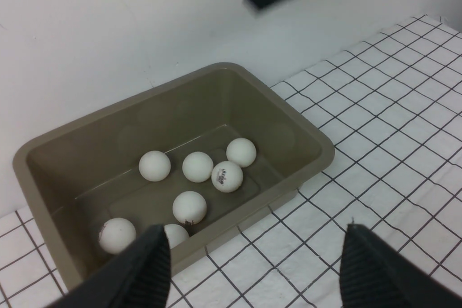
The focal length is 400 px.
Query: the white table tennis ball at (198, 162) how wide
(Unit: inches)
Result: 1.5 in
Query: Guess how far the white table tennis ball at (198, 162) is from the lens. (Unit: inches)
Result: 19.9 in
